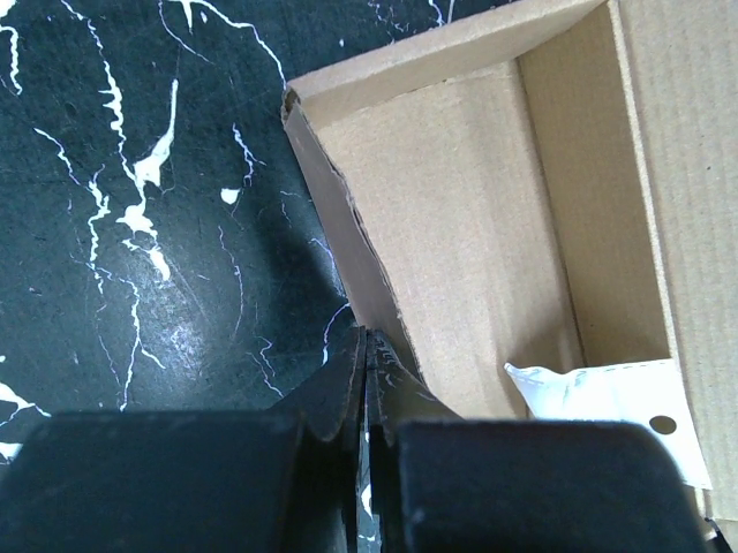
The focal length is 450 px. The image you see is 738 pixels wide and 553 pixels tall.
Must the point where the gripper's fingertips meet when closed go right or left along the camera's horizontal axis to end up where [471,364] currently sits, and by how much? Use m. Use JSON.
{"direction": "right", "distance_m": 0.042}

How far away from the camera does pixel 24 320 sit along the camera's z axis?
0.145m

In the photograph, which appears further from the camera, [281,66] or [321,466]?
[281,66]

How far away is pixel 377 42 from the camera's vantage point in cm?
15.3

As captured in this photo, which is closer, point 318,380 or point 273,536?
point 273,536

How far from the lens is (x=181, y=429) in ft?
0.109

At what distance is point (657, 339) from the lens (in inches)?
5.71

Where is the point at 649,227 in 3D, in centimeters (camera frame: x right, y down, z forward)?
(8.3, -1.6, 13.2)

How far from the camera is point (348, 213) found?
0.124 m

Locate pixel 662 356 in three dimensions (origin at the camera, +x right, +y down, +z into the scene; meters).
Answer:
(0.095, 0.025, 0.145)

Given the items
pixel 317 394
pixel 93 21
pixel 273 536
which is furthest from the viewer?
pixel 93 21

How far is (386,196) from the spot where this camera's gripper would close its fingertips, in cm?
5.2

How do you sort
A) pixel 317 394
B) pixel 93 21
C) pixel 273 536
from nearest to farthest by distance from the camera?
1. pixel 273 536
2. pixel 317 394
3. pixel 93 21

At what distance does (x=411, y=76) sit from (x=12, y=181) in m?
0.126

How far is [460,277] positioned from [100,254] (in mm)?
127

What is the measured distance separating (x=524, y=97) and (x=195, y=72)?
115 millimetres

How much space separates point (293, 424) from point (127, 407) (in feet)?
0.493

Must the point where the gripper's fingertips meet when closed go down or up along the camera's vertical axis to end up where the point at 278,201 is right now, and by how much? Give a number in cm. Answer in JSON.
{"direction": "up", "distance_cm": 4.7}

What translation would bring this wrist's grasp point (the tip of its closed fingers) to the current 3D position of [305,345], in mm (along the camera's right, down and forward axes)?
(-22, 5, 18)

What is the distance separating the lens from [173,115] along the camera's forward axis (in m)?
0.144

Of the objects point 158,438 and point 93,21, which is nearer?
point 158,438

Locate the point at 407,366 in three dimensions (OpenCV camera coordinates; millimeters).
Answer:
(10, 24, 126)

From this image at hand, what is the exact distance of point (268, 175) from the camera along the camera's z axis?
154 mm

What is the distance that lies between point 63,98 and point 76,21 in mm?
23

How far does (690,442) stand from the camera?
148 millimetres

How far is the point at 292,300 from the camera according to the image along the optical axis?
163 mm

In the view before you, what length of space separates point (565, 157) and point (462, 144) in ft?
0.118
